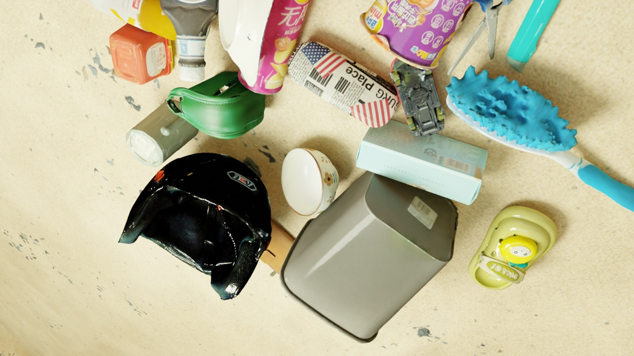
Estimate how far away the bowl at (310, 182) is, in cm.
75.5
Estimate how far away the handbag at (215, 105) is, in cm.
70.0
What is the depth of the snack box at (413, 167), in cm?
65.0
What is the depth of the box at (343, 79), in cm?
62.4
